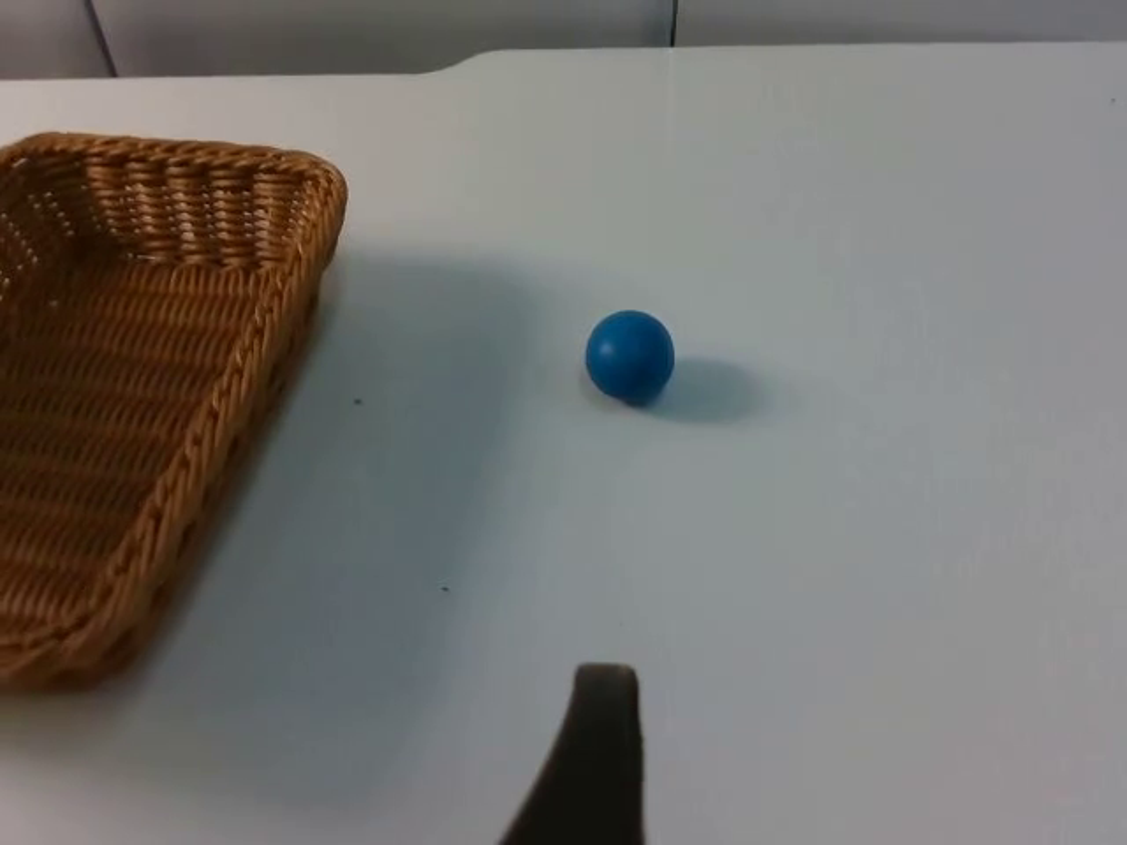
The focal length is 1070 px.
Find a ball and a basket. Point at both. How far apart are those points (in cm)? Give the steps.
Ball: pixel (629, 352), depth: about 49.6 cm
Basket: pixel (143, 352), depth: about 53.6 cm
Difference in the image plane: about 23.9 cm
Depth difference = 53.6 - 49.6 = 4.0 cm
Straight-line distance = sqrt(difference in the image plane^2 + depth difference^2) = sqrt(23.9^2 + 4.0^2) = 24.2 cm
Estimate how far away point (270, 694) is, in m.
0.43
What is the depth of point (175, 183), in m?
0.55
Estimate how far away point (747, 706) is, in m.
0.42
